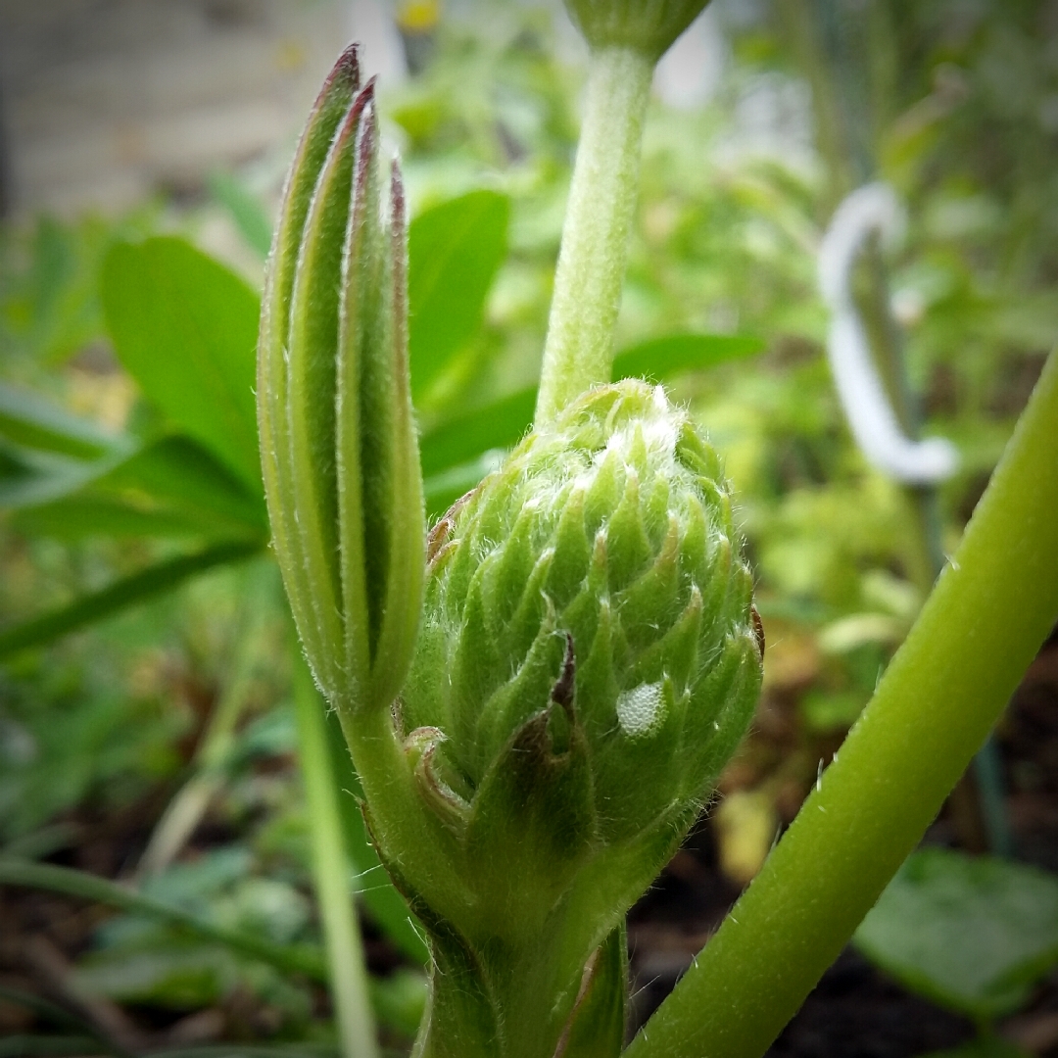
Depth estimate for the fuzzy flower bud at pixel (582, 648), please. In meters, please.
0.074 m.
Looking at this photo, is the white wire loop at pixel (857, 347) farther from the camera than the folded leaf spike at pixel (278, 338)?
Yes.
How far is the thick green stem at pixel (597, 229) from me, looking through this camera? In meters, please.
0.088 m.
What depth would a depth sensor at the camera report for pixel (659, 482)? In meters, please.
0.075 m.
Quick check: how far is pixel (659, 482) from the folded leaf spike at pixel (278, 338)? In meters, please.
0.020 m.
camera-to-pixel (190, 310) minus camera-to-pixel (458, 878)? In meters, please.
0.080 m.
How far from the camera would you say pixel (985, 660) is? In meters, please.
0.073 m.
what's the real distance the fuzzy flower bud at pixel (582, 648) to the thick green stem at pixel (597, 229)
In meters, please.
0.028 m.
